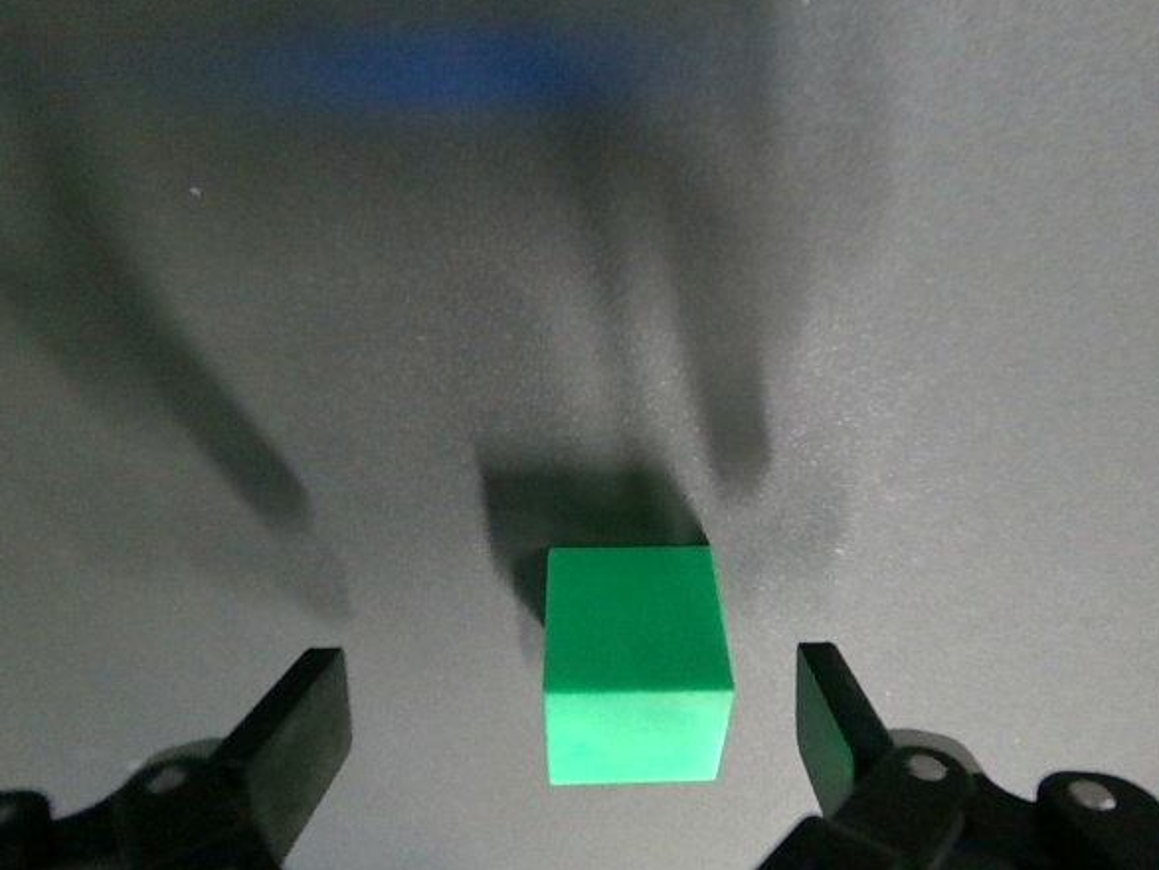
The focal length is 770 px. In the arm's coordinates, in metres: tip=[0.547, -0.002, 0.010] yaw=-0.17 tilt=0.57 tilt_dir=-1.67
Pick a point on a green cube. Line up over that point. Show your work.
Green cube: pixel (637, 673)
Where the gripper would land: (575, 695)
Gap right in the picture ≈ 0.013 m
Gap up in the picture ≈ 0.025 m
Picture right, in the arm's axes = (cos(yaw), sin(yaw)) = (cos(-0.17), sin(-0.17)) = (0.986, -0.169)
Picture up, in the arm's axes = (-sin(yaw), cos(yaw)) = (0.169, 0.986)
Move = gap right · picture right + gap up · picture up = 0.013 · (0.986, -0.169) + 0.025 · (0.169, 0.986) = (0.017, 0.022) m
Goal = tip + move = (0.547, -0.002) + (0.017, 0.022) = (0.564, 0.020) m
Length of the move = √(0.017² + 0.022²) = 0.028 m
Lined up already (within 0.02 m)? 0.028 ≥ 0.02, so no
